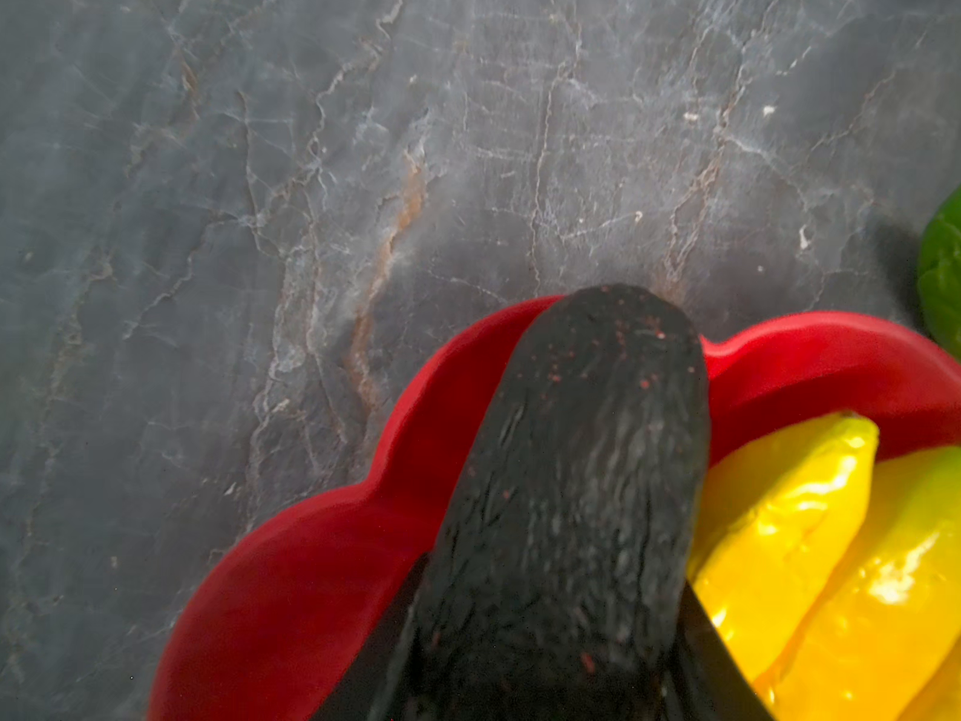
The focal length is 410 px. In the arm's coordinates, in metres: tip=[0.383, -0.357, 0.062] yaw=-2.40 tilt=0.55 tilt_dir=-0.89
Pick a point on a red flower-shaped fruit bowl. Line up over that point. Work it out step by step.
Red flower-shaped fruit bowl: pixel (281, 616)
Spot straight below the gripper: (524, 511)
Offset right in the image ≈ -0.063 m
Offset up in the image ≈ -0.011 m
Image right, in the arm's axes = (cos(yaw), sin(yaw)) = (cos(-2.40), sin(-2.40)) = (-0.737, -0.675)
Image up, in the arm's axes = (-sin(yaw), cos(yaw)) = (0.675, -0.737)
Move = offset right × image right + offset up × image up = -0.063 × (-0.737, -0.675) + (-0.011) × (0.675, -0.737) = (0.039, 0.051) m
Target = tip + move = (0.383, -0.357) + (0.039, 0.051) = (0.422, -0.306) m
Length of the move = √(0.039² + 0.051²) = 0.064 m
Lined up before the move (within 0.02 m)? 0.064 ≥ 0.02, so no
